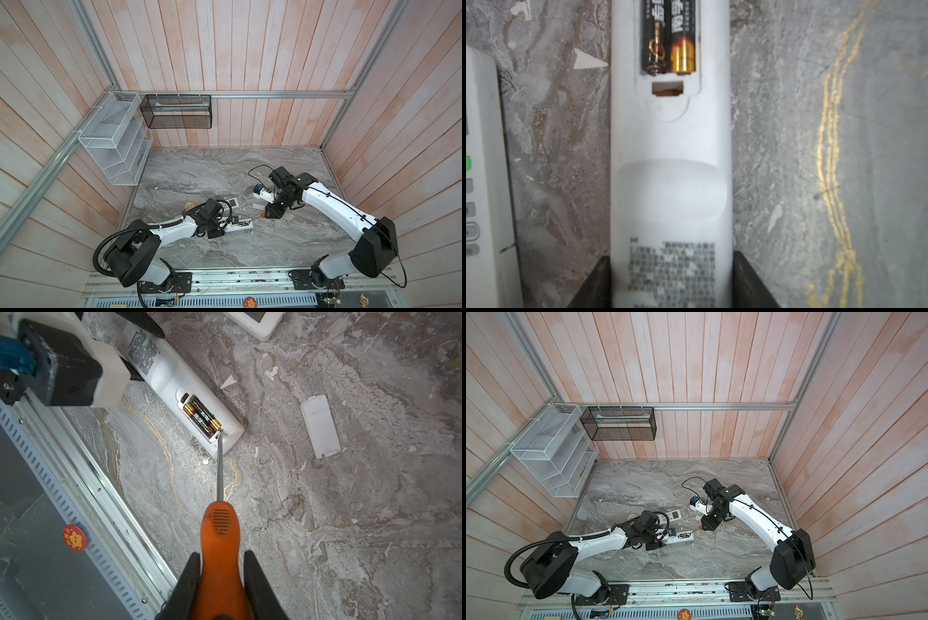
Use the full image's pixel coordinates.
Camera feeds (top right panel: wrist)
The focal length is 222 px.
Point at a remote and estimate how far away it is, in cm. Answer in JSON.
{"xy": [670, 155], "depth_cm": 8.1}
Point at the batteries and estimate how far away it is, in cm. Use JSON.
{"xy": [668, 11], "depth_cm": 8.5}
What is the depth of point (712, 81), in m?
0.081
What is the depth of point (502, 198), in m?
0.109
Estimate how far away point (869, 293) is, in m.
0.087
